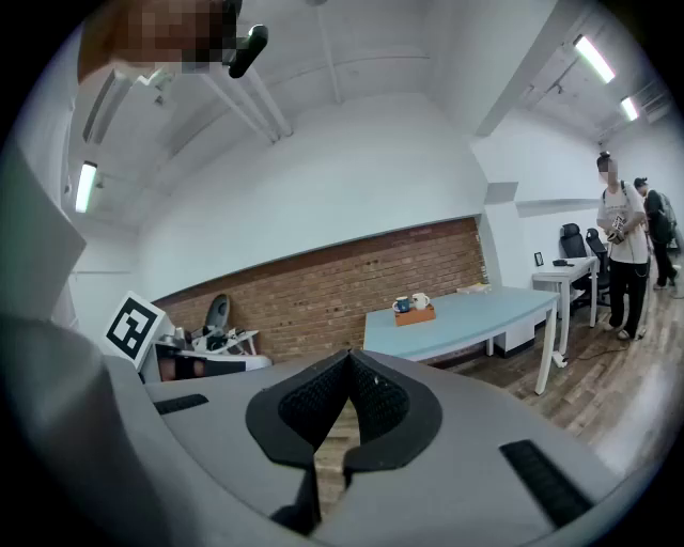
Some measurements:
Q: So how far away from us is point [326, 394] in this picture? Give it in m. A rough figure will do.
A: 0.08 m
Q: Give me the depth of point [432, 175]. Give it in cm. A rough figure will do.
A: 121 cm
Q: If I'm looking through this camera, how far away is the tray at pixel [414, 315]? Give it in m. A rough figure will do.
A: 0.91 m
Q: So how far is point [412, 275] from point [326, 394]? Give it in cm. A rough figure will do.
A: 142 cm
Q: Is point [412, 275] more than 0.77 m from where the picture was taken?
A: yes
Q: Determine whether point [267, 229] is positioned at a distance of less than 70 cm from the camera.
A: no
